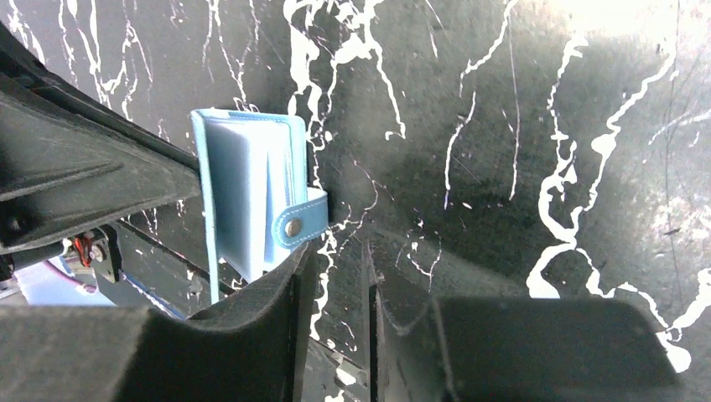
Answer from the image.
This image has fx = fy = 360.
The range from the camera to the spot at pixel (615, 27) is 0.12 m.
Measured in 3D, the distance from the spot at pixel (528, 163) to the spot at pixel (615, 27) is 0.05 m.
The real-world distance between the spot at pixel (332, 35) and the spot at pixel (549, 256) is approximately 0.14 m.
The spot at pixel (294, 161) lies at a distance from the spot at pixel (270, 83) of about 0.04 m.
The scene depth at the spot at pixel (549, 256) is 0.16 m.
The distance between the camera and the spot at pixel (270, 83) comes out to 0.20 m.
